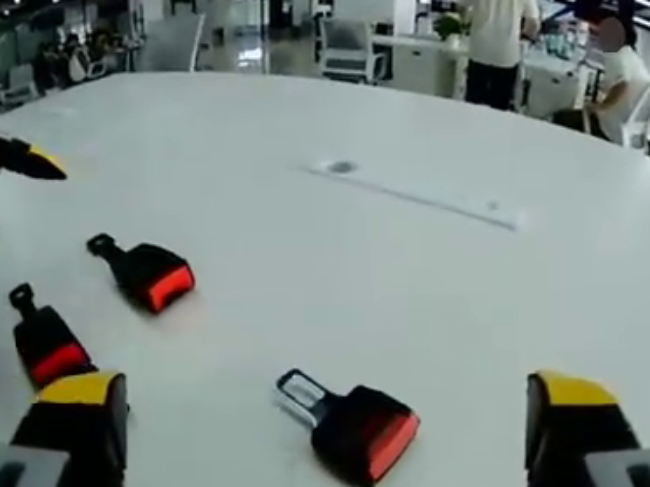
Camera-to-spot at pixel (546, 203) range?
44.7 centimeters

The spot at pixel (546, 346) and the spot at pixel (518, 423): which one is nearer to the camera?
the spot at pixel (518, 423)

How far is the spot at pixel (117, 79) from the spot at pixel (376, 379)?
173.7 centimeters

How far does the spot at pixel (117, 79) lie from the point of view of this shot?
138.7 centimeters

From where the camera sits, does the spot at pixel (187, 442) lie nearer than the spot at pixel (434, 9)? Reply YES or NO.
YES

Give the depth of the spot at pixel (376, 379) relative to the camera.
23.8 centimeters

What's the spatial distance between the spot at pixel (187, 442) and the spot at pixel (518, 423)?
21.1 centimeters

